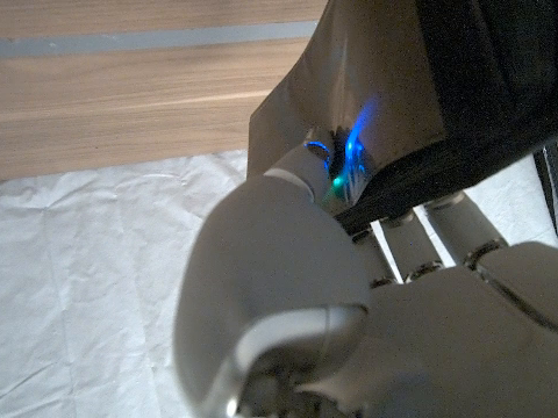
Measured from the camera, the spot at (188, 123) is 0.415 m away.
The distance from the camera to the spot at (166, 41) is 0.269 m.
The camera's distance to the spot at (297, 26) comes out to 0.265 m.
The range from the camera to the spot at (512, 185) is 0.493 m.
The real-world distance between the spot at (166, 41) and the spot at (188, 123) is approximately 0.152 m.
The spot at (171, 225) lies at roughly 0.508 m from the camera.
